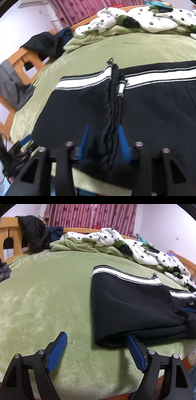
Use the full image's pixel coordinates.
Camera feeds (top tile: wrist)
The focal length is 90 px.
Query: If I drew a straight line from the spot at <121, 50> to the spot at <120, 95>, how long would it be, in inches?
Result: 11.3 inches.
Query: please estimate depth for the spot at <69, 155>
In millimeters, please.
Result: 64 millimeters.
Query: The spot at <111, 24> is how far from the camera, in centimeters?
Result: 55.3 centimeters.
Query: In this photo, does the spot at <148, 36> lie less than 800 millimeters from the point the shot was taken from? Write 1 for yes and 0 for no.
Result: 1
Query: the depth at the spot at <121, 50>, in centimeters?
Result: 37.9 centimeters.
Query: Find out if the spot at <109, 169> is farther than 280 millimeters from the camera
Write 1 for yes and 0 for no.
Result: 0
